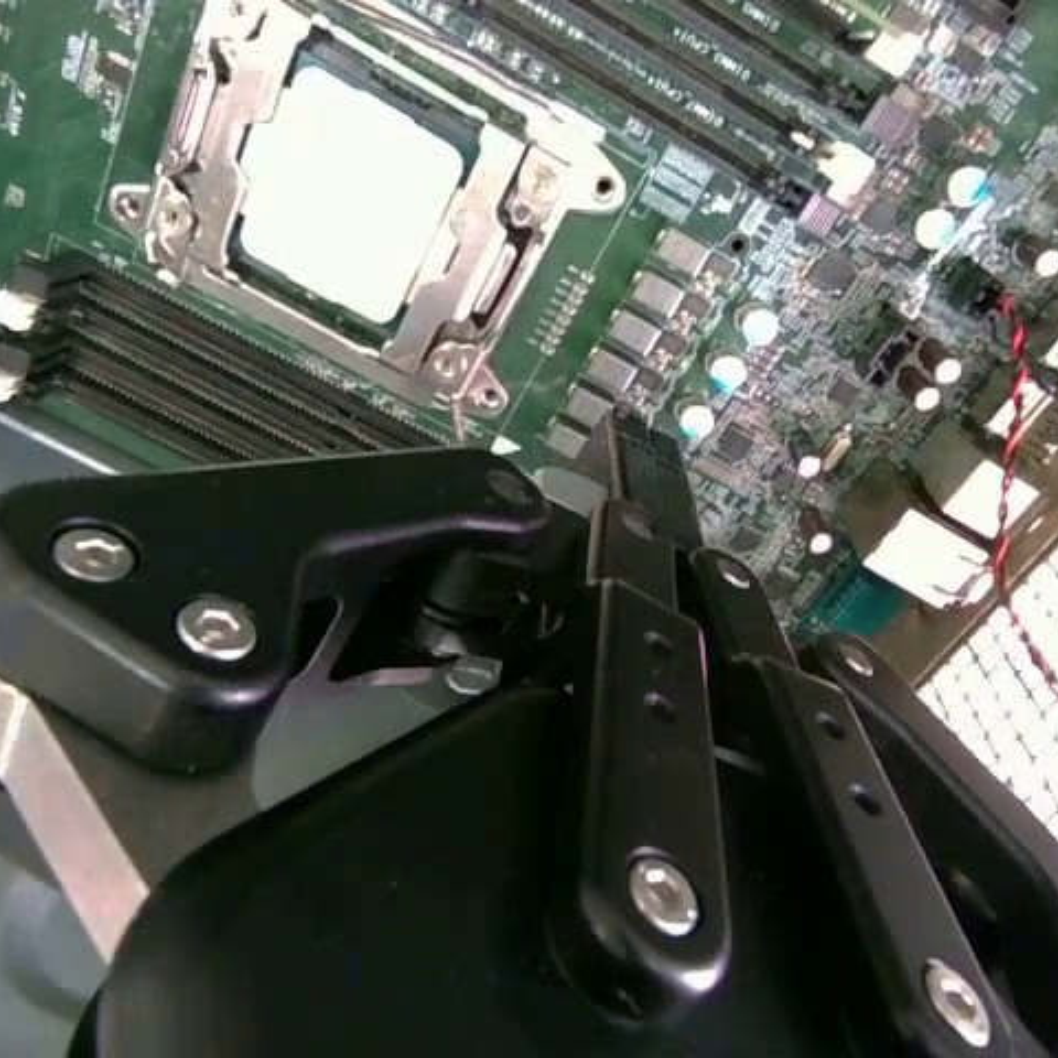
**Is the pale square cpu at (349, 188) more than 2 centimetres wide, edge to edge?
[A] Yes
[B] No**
[A] Yes

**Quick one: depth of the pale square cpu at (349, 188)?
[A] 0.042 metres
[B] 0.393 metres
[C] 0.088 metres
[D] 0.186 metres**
[D] 0.186 metres

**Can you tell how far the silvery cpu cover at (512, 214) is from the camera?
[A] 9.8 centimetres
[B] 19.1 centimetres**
[B] 19.1 centimetres

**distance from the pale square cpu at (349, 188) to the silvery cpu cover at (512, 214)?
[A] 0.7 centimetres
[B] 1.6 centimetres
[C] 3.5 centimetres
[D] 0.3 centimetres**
[C] 3.5 centimetres

